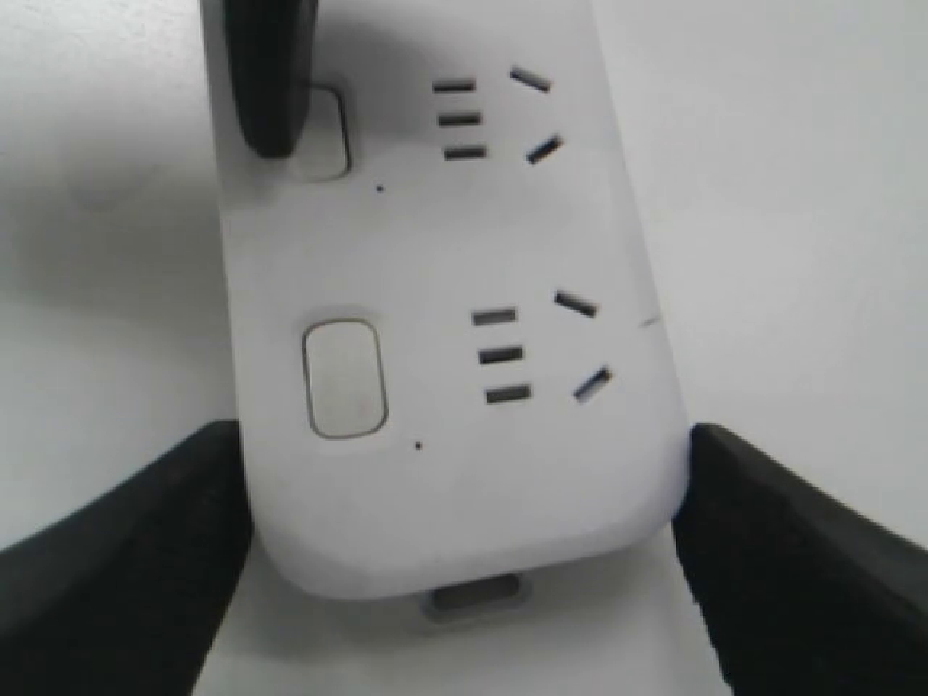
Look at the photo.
Give the position of the power strip in the camera frame (x forward, y left, z up), in cm. (10.0, 0.0, -1.3)
With the camera at the origin and axes x forward, y left, z up, what are the coordinates of the switch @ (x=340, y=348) in cm? (9.9, 1.7, -0.5)
